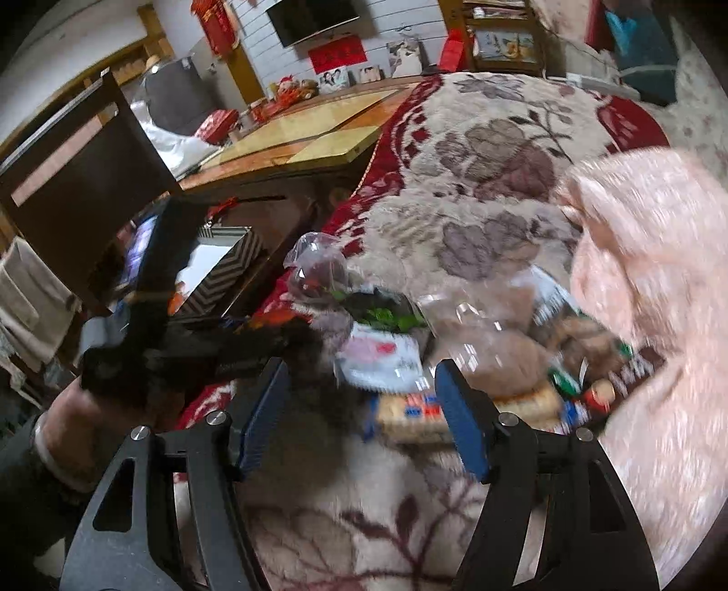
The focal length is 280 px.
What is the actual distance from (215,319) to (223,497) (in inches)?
7.73

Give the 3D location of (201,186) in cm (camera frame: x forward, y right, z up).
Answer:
(81.1, -55.5, 38.9)

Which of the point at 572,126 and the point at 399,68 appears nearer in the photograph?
the point at 572,126

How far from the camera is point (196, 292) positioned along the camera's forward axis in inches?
10.92

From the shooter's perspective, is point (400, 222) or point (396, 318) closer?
point (396, 318)

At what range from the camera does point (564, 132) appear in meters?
0.250

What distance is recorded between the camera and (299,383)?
0.672 ft

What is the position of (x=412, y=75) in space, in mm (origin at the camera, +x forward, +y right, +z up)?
(1365, 329, 1426)

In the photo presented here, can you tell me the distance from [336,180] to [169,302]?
0.516 metres

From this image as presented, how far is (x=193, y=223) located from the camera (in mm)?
124

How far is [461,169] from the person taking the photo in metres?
0.345

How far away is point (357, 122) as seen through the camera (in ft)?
2.050

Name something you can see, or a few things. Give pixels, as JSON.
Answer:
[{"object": "blanket", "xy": [660, 318]}]

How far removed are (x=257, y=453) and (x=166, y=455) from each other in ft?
0.101

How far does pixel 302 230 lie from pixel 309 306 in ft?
0.470

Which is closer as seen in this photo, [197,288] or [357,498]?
[357,498]

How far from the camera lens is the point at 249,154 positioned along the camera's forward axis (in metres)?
0.785

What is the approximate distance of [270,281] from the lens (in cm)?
33.2
